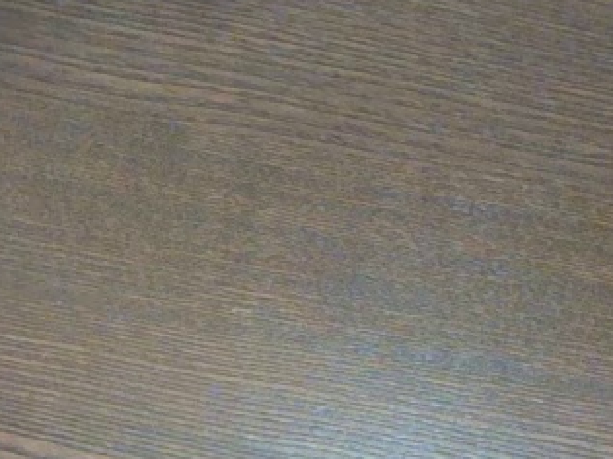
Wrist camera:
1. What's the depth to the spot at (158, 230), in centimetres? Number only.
26.0
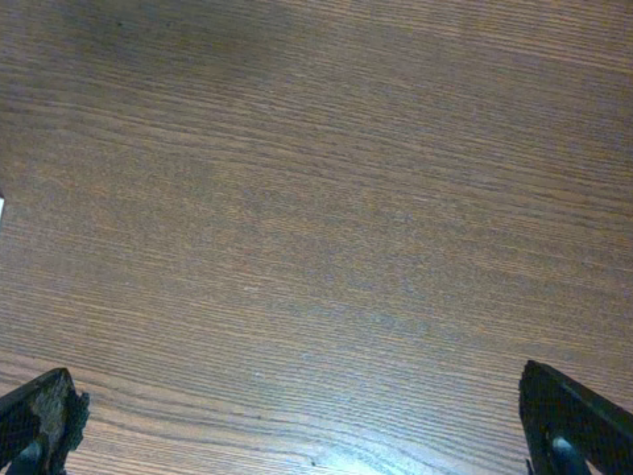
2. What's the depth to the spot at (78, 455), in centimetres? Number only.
24.1
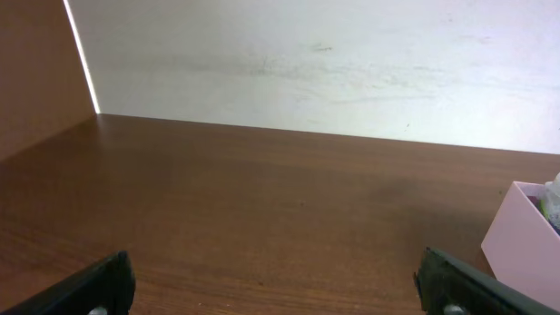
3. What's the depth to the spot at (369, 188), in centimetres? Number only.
44.9
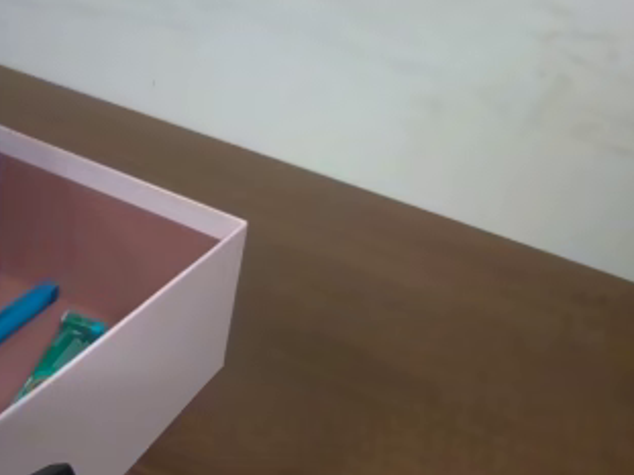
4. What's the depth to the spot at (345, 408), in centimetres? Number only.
37.3
